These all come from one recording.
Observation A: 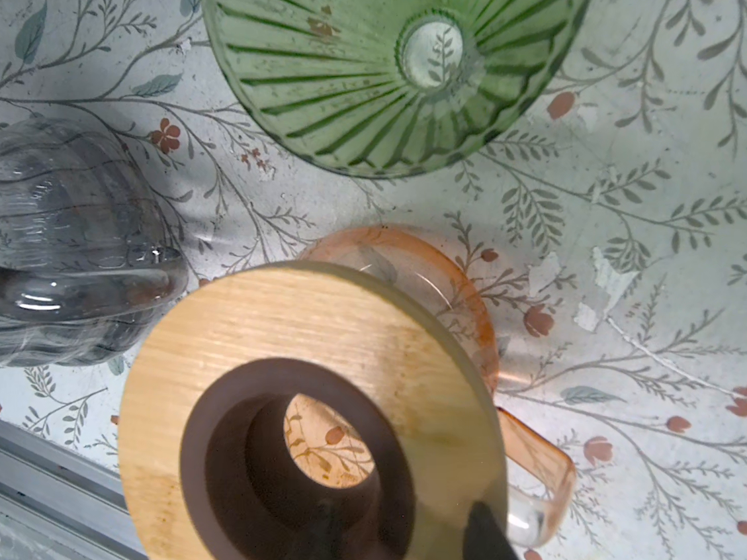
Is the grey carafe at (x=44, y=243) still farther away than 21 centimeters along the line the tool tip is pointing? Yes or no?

no

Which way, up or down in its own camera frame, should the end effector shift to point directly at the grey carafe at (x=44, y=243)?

Up, toward the grey carafe at (x=44, y=243).

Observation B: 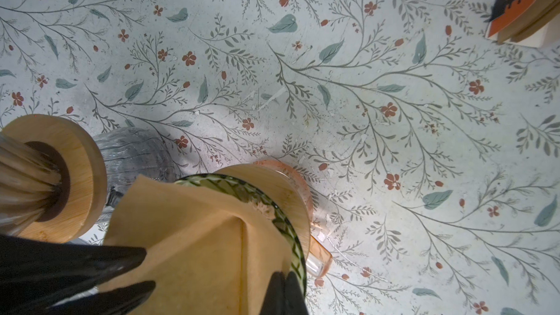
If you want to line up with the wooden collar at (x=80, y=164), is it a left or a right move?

Should be left.

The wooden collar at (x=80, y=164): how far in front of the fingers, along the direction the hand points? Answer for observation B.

Around 8.2 centimeters to go.

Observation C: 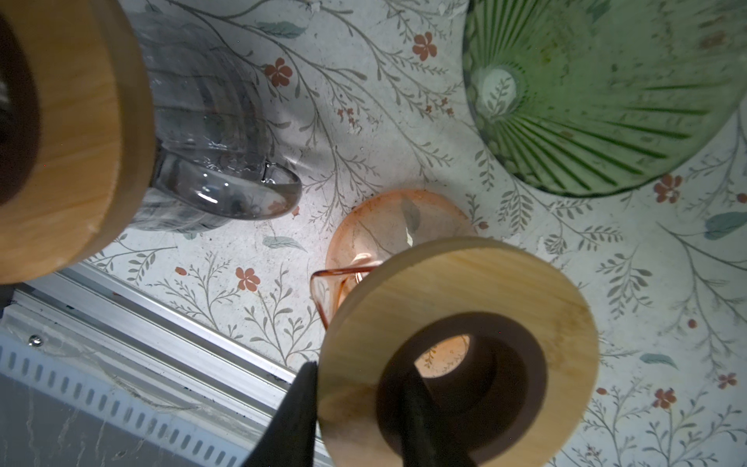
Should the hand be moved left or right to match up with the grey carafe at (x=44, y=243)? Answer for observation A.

The grey carafe at (x=44, y=243)? left.

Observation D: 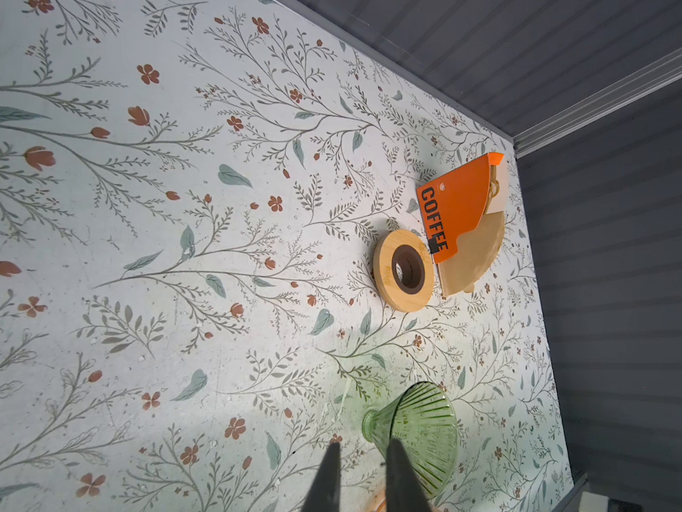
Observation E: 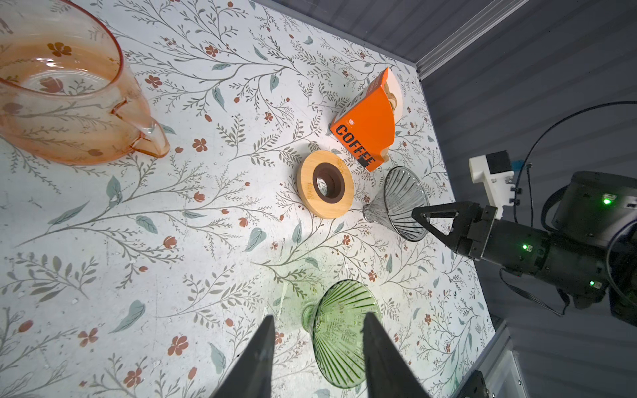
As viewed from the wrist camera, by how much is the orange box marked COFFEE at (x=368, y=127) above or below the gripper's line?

Jog 2.3 centimeters up.

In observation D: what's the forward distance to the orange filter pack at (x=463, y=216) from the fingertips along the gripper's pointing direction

35.5 centimeters from the fingertips.

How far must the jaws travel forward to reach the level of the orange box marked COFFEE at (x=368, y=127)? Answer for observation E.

The orange box marked COFFEE at (x=368, y=127) is 30.9 centimeters ahead.

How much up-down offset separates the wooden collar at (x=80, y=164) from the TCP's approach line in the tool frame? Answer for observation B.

1.7 centimeters up relative to the gripper axis.

